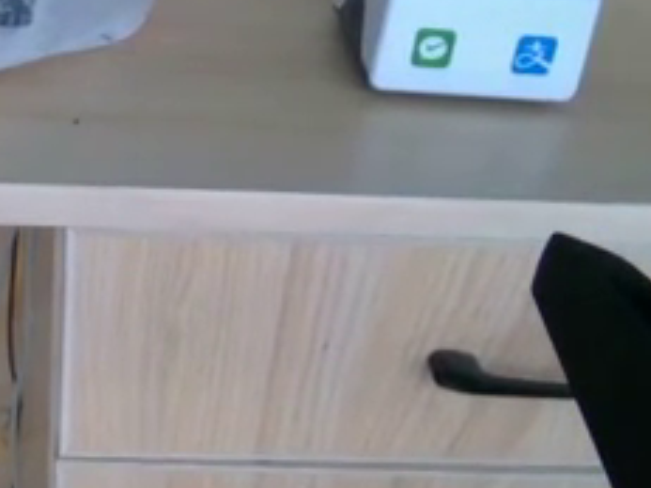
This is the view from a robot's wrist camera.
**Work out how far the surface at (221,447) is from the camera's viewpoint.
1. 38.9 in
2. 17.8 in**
2

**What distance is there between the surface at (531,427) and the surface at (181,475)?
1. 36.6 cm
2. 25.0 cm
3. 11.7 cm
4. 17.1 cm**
4

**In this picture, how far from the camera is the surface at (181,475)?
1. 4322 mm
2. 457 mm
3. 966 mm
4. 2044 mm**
2

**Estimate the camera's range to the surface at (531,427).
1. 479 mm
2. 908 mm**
1

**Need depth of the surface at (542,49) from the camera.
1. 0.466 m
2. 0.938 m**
1

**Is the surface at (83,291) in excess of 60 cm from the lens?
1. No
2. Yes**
1

